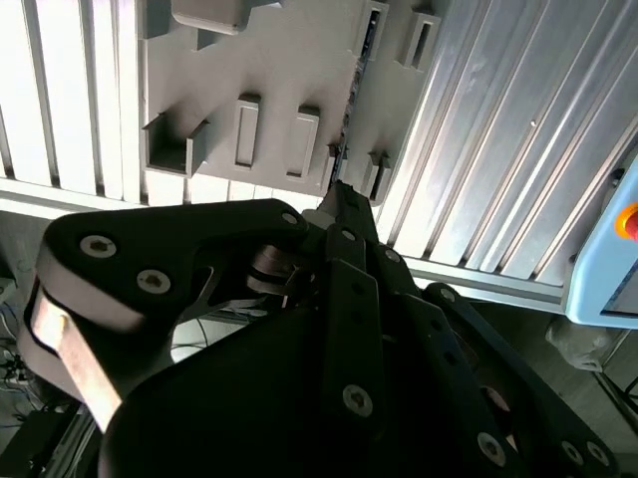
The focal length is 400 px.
the point at (x=330, y=111) distance to camera	313 millimeters.
the point at (x=109, y=346)-the point at (x=521, y=284) closer to camera	The point at (x=109, y=346).
est. distance the point at (x=455, y=148) to the point at (x=330, y=111)	112 millimeters.
dist the point at (x=521, y=284) to the point at (x=210, y=204)	399 millimeters.
d(the point at (x=241, y=124), the point at (x=109, y=346))	264 millimeters.
viewer distance to the point at (x=455, y=148)	336 millimeters.
